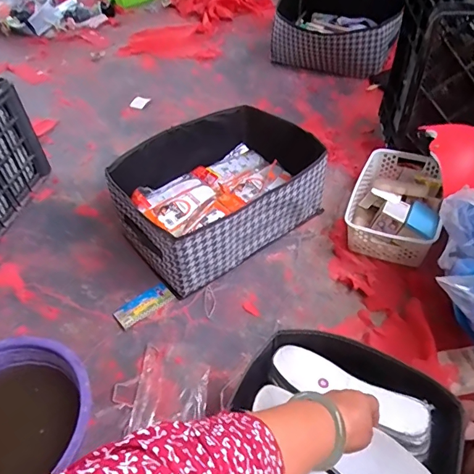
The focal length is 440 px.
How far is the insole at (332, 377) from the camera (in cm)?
61.6
